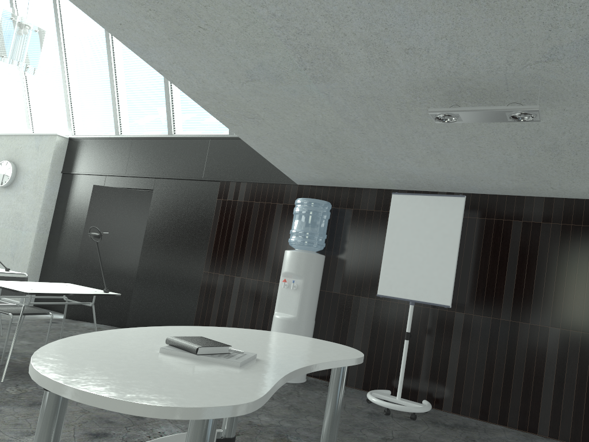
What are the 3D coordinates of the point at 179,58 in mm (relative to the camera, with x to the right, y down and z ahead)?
(-774, -1097, 3442)

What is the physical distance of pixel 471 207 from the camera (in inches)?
186

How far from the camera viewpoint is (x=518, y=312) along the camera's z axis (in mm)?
4401

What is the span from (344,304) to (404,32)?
10.1 ft

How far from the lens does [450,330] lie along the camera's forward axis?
15.2 feet

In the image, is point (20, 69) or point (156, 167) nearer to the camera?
point (20, 69)

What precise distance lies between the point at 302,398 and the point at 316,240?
1482 mm

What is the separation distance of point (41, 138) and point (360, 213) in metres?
5.22

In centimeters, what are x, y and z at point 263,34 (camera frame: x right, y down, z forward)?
(-18, -108, 297)

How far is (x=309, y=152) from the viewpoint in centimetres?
460

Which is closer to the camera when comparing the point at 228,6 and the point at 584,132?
the point at 228,6

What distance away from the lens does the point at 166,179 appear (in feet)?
21.7

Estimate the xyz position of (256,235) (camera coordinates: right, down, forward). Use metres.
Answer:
(-0.43, 0.17, 5.78)

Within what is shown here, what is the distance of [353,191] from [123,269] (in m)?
3.30

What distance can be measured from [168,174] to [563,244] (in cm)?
458

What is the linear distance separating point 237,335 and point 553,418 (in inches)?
124

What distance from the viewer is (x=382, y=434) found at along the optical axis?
368cm

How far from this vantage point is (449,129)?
3.60m

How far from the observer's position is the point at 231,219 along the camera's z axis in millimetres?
5982

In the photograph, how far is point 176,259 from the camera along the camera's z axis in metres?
6.30

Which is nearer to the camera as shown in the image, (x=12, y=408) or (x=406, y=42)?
(x=406, y=42)

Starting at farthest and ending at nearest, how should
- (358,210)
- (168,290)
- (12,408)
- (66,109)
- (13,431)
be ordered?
(66,109), (168,290), (358,210), (12,408), (13,431)

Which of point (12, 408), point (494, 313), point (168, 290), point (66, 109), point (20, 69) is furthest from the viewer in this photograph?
point (66, 109)
